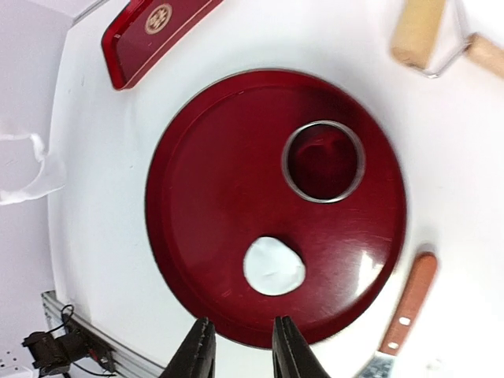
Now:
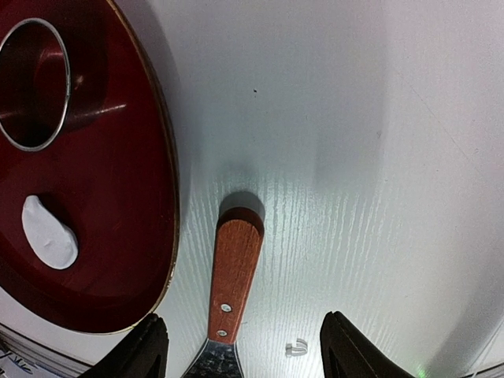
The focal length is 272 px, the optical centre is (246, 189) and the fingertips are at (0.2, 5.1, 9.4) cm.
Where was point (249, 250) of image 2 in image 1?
[432, 278]
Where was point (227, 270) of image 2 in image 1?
[416, 290]
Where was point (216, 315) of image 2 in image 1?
[396, 328]
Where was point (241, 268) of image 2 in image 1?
[425, 290]
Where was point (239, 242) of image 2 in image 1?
[428, 271]
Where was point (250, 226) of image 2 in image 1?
[436, 260]
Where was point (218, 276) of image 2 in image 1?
[409, 295]
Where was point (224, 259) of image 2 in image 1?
[417, 283]
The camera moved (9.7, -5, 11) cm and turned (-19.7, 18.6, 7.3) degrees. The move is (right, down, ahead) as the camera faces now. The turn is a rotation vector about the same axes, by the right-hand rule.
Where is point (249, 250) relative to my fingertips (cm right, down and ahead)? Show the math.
In image 1: (432, 278)
Lens distortion: too large to triangulate
Depth by eye: about 14.3 cm
Right of the camera = (x - centre x) * depth / focal length = (249 - 246) * 14.3 / 272 = 0.2 cm
Down from the camera = (y - centre y) * depth / focal length = (250 - 189) * 14.3 / 272 = 3.2 cm
Offset = (right, down, depth) - fingertips = (0.2, 3.2, 14.3) - (0.2, 5.1, 9.4) = (0.0, -1.9, 4.9) cm
Between the fingers? no
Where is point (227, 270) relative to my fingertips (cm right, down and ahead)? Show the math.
In image 1: (416, 290)
Lens distortion: too large to triangulate
Depth by eye: about 15.1 cm
Right of the camera = (x - centre x) * depth / focal length = (227 - 246) * 15.1 / 272 = -1.1 cm
Down from the camera = (y - centre y) * depth / focal length = (270 - 189) * 15.1 / 272 = 4.5 cm
Offset = (right, down, depth) - fingertips = (-1.1, 4.5, 15.1) - (0.2, 5.1, 9.4) = (-1.3, -0.6, 5.7) cm
Between the fingers? no
